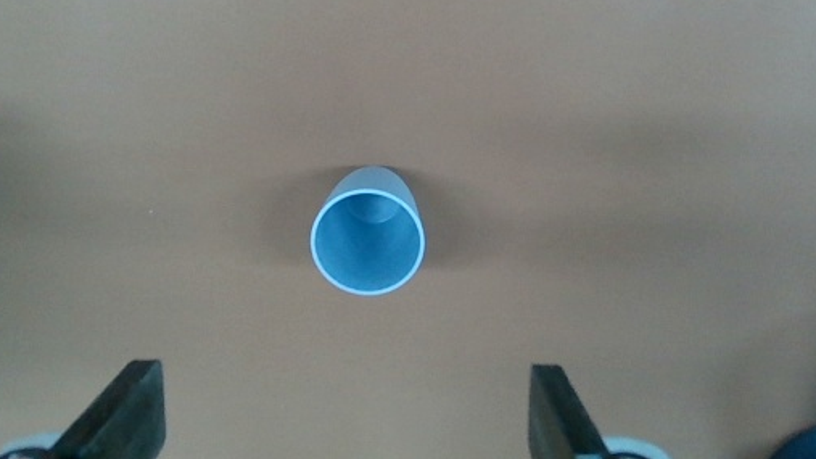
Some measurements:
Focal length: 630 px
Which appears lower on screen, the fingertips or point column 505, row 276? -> the fingertips
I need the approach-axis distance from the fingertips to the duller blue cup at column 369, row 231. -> 35.4 cm
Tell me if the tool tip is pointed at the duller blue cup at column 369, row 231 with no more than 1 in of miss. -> no
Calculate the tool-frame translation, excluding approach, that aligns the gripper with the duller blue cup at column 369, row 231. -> left: 0.6 cm, then down: 4.7 cm
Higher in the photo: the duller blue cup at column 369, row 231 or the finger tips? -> the duller blue cup at column 369, row 231
